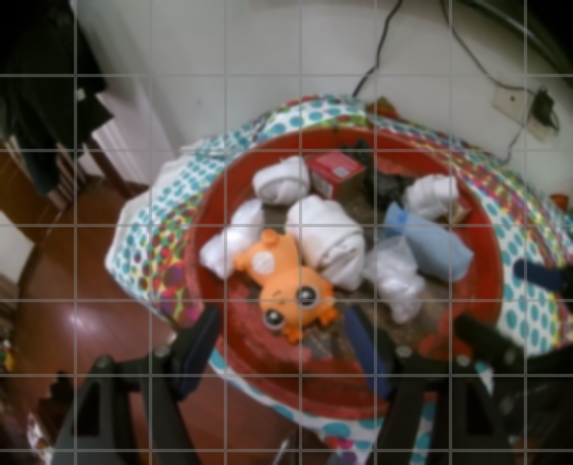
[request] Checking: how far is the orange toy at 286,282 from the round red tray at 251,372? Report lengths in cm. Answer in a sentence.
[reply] The orange toy at 286,282 and the round red tray at 251,372 sit about 6.6 centimeters from each other.
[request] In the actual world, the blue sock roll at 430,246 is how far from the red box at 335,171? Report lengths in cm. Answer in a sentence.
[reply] The Euclidean distance from the blue sock roll at 430,246 to the red box at 335,171 measures 11.5 centimeters.
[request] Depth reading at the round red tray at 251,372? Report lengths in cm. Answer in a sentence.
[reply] The round red tray at 251,372 appears at a camera distance of 12.5 centimeters.
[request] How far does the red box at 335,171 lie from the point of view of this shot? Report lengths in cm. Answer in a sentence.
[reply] The range from the camera to the red box at 335,171 is 20.5 centimeters.
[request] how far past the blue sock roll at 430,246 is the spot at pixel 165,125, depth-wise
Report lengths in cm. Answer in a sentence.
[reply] Compared with the blue sock roll at 430,246, the spot at pixel 165,125 is farther from the lens by 49.3 centimeters.
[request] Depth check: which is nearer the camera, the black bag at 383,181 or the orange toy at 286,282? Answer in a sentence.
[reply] Comparing the black bag at 383,181 with the orange toy at 286,282, the nearer to the camera is the orange toy.
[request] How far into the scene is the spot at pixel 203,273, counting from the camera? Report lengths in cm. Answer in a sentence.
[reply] In camera coordinates, the spot at pixel 203,273 has a depth of 17.9 centimeters.
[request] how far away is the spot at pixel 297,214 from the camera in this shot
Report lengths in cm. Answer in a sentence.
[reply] The spot at pixel 297,214 sits 18.0 centimeters from the camera.
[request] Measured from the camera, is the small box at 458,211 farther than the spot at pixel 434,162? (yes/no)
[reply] no
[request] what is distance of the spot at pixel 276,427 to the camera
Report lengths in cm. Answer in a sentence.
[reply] The scene depth at the spot at pixel 276,427 is 55.9 centimeters.
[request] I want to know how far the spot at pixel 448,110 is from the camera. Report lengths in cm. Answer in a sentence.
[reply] The spot at pixel 448,110 lies at roughly 28.2 centimeters from the camera.
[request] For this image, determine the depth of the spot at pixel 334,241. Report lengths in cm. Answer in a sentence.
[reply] From the lens, the spot at pixel 334,241 is about 16.1 centimeters away.
